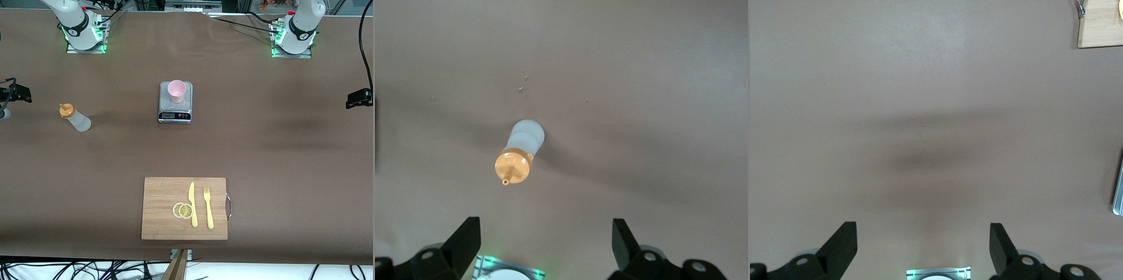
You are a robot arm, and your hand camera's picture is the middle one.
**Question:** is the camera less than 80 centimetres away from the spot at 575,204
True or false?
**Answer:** True.

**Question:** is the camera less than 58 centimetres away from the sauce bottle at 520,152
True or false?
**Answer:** True.

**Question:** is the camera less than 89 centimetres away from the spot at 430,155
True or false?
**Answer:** True.

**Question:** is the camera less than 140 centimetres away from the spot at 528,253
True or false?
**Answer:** True.

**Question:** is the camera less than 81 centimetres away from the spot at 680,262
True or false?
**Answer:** True.

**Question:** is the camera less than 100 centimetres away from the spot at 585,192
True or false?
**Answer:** True.

